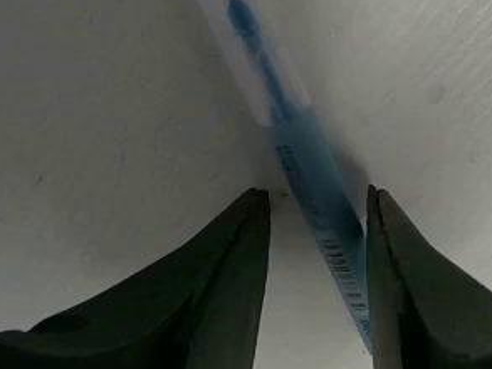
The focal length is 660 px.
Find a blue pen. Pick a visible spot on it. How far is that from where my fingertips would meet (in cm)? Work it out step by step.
Where the fingertips would meet: at (315, 200), depth ~ 14.9 cm
Blue pen: at (272, 91), depth ~ 13.2 cm
Forward = object depth - fingertip depth = 13.2 - 14.9 = -1.7 cm
Right of the fingertips ~ -0.8 cm
Down from the fingertips ~ -2.4 cm
Total distance = sqrt(forward**2 + right**2 + down**2) = sqrt((-1.7)**2 + (-0.8)**2 + (-2.4)**2) = 3.0 cm
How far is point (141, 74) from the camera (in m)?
0.127
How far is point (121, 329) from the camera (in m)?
0.071
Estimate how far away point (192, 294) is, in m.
0.085
